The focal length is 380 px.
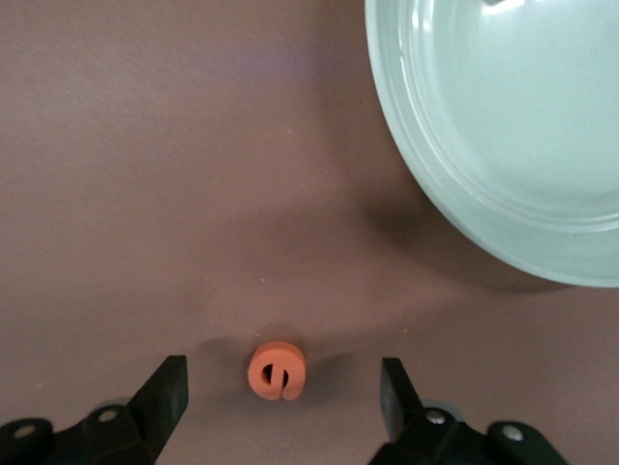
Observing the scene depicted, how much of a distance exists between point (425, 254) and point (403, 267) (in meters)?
0.01

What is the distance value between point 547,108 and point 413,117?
2.33 inches

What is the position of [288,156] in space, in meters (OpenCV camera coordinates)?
(-0.010, -0.032, 0.154)

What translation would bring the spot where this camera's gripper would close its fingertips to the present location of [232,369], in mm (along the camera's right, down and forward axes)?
(-26, 3, 9)

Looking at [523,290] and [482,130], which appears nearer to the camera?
[482,130]

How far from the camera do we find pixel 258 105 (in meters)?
0.15

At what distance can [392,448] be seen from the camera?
8.9 centimetres

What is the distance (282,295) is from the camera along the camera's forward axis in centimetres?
16.6

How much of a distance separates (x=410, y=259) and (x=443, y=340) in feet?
0.14

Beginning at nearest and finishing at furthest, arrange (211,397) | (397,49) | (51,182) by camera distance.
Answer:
(397,49)
(51,182)
(211,397)

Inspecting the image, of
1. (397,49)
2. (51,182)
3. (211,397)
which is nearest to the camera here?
(397,49)

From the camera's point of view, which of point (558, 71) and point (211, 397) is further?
point (211, 397)

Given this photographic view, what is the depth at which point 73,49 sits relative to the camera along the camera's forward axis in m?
0.14

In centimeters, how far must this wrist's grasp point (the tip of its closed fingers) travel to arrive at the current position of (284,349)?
0.9

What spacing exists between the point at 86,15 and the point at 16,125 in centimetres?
5.2

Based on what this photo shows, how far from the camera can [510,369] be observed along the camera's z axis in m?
0.18

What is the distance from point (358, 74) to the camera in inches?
5.84

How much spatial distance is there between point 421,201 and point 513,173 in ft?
0.13

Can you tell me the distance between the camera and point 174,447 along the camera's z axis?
0.18 meters

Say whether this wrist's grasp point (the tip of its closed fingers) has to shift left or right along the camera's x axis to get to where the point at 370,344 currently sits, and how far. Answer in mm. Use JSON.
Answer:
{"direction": "right", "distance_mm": 38}

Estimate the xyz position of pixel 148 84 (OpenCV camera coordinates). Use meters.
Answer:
(-0.065, -0.059, 0.147)

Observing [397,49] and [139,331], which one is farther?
[139,331]

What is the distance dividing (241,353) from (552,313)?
0.476 feet

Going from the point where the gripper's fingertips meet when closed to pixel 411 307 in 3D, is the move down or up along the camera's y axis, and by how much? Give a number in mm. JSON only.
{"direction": "up", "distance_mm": 27}

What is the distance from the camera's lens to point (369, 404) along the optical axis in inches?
7.04

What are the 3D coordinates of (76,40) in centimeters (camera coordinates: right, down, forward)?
(-9.1, -7.5, 14.3)

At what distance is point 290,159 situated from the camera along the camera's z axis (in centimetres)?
15.4
